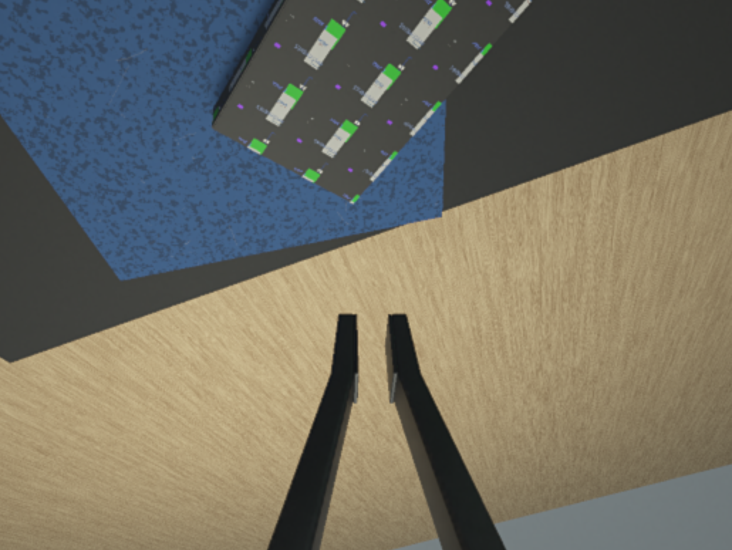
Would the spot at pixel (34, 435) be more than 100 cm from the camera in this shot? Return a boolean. True
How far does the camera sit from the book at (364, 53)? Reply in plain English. The camera sees the book at (364, 53) at a depth of 32 cm.
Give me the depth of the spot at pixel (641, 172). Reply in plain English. The spot at pixel (641, 172) is at a depth of 143 cm.
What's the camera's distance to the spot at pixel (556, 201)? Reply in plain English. The scene depth at the spot at pixel (556, 201) is 145 cm.
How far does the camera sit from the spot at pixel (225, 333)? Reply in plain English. The spot at pixel (225, 333) is at a depth of 162 cm.
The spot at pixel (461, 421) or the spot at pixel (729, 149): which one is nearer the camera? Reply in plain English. For the spot at pixel (461, 421) versus the spot at pixel (729, 149), closer to the camera is the spot at pixel (729, 149).
